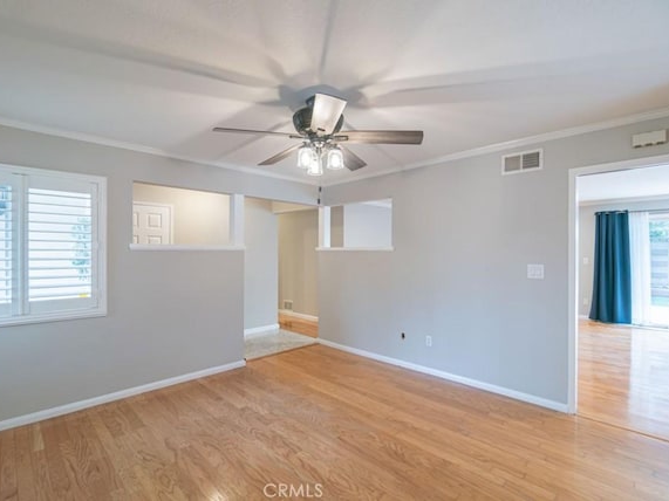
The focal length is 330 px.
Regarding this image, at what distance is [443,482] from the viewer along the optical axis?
211 centimetres

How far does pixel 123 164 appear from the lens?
3.20m

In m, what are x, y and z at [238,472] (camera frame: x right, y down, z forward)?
(-0.63, 1.44, 2.15)

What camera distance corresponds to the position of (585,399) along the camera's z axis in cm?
335

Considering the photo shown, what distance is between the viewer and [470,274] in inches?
144

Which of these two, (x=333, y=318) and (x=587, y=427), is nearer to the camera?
(x=587, y=427)

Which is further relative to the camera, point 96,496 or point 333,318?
point 333,318

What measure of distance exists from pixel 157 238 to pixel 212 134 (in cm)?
253

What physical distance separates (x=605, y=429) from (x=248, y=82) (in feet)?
12.3

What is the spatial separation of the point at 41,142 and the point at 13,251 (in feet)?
3.10

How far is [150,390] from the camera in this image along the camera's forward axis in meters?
3.36

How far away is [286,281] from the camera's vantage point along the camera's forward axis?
7.46 metres

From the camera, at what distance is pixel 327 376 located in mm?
3860

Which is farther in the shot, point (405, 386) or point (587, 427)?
point (405, 386)

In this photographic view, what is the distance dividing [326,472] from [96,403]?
2.31 meters

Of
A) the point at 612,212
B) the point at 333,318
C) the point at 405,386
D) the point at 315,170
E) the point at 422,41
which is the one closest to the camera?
the point at 422,41

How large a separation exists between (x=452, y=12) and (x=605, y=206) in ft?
24.5

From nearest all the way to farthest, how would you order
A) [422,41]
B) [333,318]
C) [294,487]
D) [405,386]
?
1. [422,41]
2. [294,487]
3. [405,386]
4. [333,318]

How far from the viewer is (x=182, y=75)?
198 cm

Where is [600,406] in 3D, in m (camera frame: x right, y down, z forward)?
(2.45, 1.44, 3.20)

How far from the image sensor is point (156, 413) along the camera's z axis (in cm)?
289

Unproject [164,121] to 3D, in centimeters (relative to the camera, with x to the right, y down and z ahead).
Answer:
(-139, -106, 267)

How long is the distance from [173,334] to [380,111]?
3.04m
